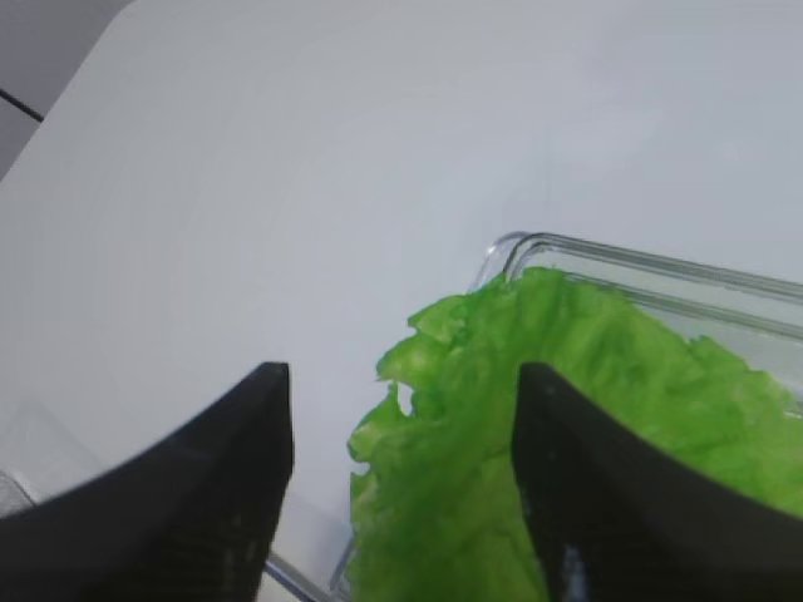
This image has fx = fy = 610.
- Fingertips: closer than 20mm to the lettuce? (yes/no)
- no
